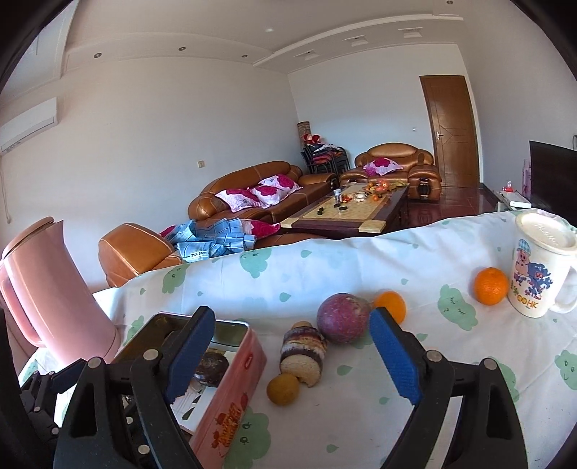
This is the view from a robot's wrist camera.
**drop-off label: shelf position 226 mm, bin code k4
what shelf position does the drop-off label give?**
the label gives a shelf position of 226 mm.

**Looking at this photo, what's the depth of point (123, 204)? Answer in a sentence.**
That's 1.84 m.

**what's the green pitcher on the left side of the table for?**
the pitcher on the left is actually pink, not green, and it looks like the kind used for holding drinks.

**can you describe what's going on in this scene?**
it's a living space seen from a table covered with a white and green patterned cloth, with some fruit, a mug and a box on it. behind it there are brown leather sofas with pink and white cushions around a low table, plus a wooden door and a tv. two dark gripper fingers with blue pads reach in from the bottom.

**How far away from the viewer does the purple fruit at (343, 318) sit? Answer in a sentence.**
That's 0.19 m.

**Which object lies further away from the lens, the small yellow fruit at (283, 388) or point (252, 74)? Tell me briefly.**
Farther: point (252, 74)

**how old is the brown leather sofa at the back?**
i can't tell the sofa's age from a photo.

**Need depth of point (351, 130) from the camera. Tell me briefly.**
Roughly 3.70 m from the viewpoint.

